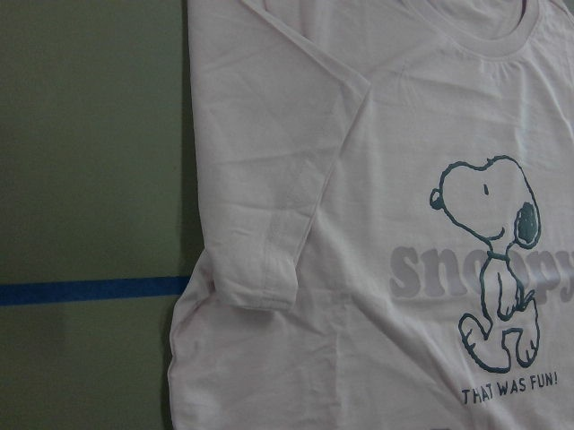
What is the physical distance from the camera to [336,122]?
11.21 inches

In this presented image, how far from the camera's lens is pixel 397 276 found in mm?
286

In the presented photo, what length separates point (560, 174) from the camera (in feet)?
1.23

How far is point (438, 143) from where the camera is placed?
0.32 meters

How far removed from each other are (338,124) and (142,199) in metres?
0.14

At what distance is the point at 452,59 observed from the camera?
0.34 metres

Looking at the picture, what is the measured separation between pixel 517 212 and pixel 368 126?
15.5 centimetres

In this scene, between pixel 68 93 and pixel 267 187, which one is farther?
pixel 267 187

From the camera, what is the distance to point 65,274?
0.678 ft

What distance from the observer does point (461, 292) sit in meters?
0.31

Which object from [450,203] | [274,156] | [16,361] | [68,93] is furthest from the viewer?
[450,203]

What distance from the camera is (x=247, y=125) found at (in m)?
0.26

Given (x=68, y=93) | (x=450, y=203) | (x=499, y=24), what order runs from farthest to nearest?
1. (x=499, y=24)
2. (x=450, y=203)
3. (x=68, y=93)

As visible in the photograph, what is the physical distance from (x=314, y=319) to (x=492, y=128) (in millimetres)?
226

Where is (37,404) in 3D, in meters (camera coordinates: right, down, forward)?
(-0.117, 0.088, 0.194)

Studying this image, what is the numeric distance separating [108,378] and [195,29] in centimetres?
20.3

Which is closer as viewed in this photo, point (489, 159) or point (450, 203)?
point (450, 203)

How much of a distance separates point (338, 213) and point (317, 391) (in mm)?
111

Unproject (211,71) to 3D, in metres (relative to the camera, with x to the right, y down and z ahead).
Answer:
(-0.046, -0.089, 0.253)

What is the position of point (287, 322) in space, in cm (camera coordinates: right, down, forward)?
(0.0, 6.3, 25.0)

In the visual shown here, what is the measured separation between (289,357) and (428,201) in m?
0.15

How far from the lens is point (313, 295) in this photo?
0.26m
